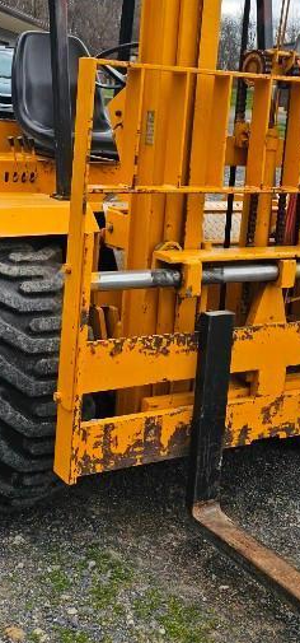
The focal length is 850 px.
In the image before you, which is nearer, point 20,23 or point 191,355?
point 191,355

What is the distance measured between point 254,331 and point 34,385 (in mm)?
855

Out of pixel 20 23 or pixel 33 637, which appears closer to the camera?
pixel 33 637

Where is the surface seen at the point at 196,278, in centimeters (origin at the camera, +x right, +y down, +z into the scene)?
(17, -16, 304)

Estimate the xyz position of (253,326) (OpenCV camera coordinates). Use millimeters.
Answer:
(394, 15, 3279)

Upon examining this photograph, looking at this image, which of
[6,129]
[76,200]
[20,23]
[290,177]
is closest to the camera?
[76,200]

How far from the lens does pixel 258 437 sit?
3390mm

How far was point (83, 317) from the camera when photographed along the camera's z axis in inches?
113

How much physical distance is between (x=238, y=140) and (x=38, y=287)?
1072mm

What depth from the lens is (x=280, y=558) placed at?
3.04m

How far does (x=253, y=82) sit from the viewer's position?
332 cm

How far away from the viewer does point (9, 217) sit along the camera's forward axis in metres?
3.30

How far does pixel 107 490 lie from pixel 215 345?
1.13 m

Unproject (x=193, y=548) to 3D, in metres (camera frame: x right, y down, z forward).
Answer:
(0.17, 0.89, 3.50)

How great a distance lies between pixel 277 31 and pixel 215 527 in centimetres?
229

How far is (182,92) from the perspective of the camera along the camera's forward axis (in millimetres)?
3167

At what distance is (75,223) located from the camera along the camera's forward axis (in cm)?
283

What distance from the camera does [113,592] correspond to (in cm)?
318

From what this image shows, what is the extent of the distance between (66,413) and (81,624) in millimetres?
713

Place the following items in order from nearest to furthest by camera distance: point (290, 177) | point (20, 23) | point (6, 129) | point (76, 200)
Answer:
1. point (76, 200)
2. point (290, 177)
3. point (6, 129)
4. point (20, 23)

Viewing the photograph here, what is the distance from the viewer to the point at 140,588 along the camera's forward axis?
10.5ft

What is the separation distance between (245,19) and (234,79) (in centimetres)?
58
